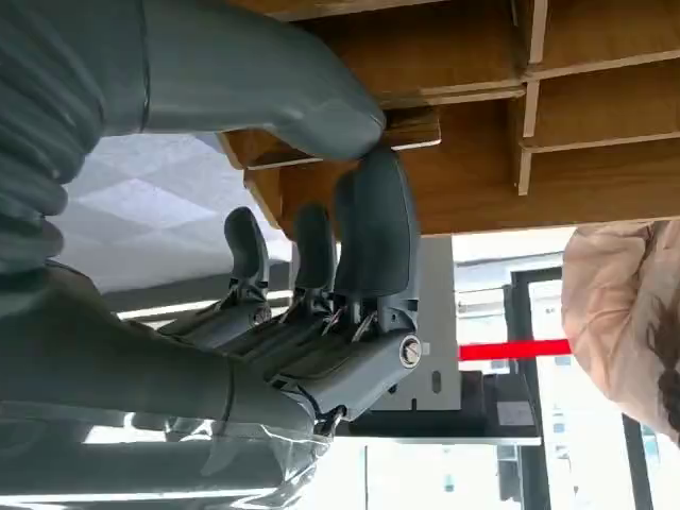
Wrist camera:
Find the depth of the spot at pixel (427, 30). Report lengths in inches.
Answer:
About 5.6 inches
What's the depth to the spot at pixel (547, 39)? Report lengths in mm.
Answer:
About 128 millimetres
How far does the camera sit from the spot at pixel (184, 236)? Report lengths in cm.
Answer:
About 318.0 centimetres
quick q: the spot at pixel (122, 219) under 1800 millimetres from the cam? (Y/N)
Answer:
N
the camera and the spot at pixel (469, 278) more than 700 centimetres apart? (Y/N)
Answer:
N
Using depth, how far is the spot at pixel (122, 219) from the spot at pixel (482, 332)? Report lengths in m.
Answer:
About 2.601 metres
